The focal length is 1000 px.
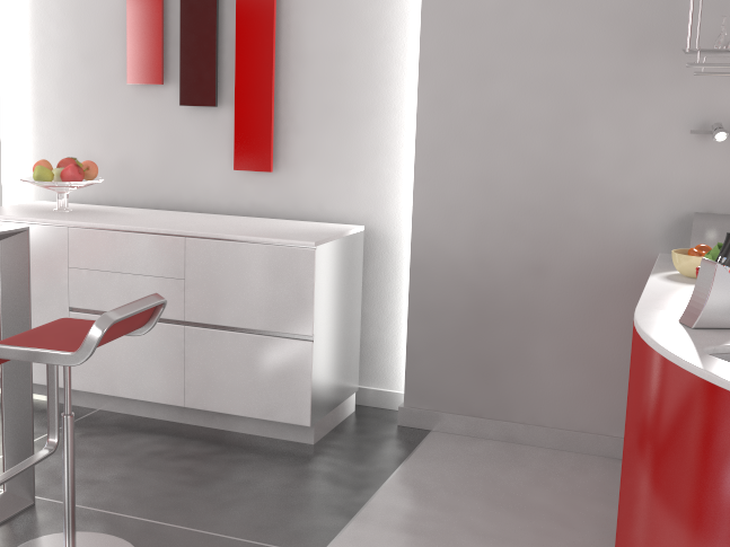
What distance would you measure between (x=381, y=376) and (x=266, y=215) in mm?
956

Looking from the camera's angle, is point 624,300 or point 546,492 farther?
point 624,300

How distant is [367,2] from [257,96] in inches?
26.5

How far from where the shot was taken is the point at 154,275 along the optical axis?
14.2 ft

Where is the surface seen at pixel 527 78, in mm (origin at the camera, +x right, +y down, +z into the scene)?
(668, -805, 4155)

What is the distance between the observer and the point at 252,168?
4.79 meters

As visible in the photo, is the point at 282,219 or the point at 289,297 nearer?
the point at 289,297

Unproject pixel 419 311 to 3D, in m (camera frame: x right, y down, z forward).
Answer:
(0.24, 0.17, 4.46)

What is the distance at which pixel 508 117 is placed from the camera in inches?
166

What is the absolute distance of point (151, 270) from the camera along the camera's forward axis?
434 centimetres

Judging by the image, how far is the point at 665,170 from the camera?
13.2 feet

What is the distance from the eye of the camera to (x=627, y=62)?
13.2 ft

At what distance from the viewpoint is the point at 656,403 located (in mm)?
2529

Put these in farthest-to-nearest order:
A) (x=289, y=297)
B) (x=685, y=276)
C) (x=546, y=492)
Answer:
(x=289, y=297), (x=546, y=492), (x=685, y=276)

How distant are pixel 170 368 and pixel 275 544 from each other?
130cm

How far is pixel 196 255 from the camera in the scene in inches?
168

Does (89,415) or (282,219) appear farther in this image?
(282,219)

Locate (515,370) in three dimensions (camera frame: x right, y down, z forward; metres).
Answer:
(0.65, 0.42, 4.36)

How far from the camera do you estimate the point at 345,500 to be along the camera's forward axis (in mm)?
3693

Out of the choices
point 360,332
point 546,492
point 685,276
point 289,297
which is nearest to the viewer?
point 685,276

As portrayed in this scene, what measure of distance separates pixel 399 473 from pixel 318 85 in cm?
185

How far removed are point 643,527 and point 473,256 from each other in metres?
1.91

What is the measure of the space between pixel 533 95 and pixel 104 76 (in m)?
2.23
